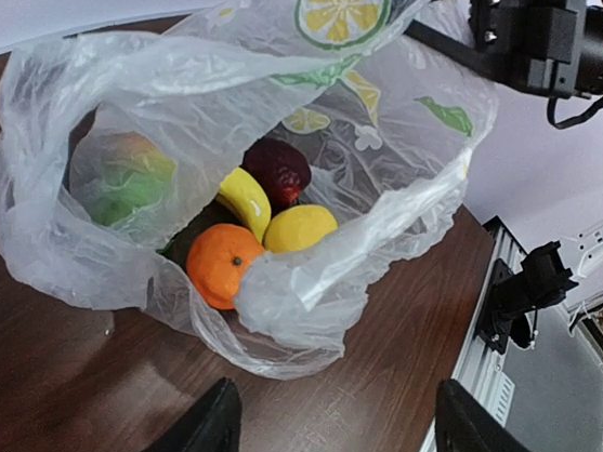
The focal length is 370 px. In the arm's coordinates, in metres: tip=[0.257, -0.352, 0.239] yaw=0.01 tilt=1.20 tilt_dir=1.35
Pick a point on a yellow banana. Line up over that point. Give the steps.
Yellow banana: pixel (241, 194)
Where the gripper would land: (191, 433)
Error right in the image: about -0.005 m (measured in the arm's xy plane; from this camera angle, the point appears right of the landing spot)
Error up in the image: about 0.221 m
Image right, in the arm's axes = (cos(yaw), sin(yaw)) = (cos(0.01), sin(0.01)) = (1.000, 0.010)
Image up, in the arm's axes = (-sin(yaw), cos(yaw)) = (-0.010, 1.000)
Move = error right * image right + error up * image up = -0.005 * (1.000, 0.010) + 0.221 * (-0.010, 1.000) = (-0.007, 0.221) m
Goal = tip + move = (0.257, -0.352) + (-0.007, 0.221) = (0.250, -0.131) m
Length of the move = sqrt((-0.007)^2 + 0.221^2) = 0.221 m
Lined up before the move (within 0.02 m)? 0.221 >= 0.02, so no
